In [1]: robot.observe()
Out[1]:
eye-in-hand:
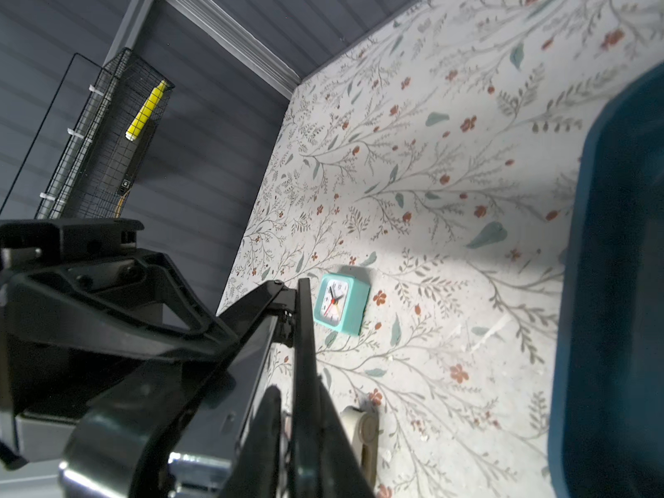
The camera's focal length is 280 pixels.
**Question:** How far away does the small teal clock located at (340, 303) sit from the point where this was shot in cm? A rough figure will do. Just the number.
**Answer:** 34

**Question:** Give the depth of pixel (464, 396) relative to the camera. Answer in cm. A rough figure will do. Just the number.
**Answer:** 24

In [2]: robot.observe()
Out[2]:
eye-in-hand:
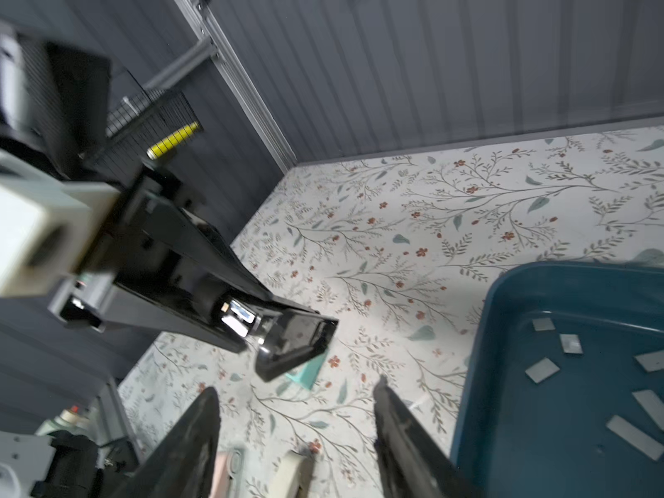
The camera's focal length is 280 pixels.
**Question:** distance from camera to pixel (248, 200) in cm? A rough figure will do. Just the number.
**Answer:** 83

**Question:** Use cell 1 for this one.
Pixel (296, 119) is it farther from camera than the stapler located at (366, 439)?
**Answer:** Yep

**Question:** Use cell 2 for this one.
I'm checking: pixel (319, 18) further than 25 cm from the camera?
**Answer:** Yep

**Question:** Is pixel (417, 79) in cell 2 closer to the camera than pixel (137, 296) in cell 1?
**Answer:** Nope

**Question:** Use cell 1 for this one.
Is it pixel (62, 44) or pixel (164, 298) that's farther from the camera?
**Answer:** pixel (62, 44)

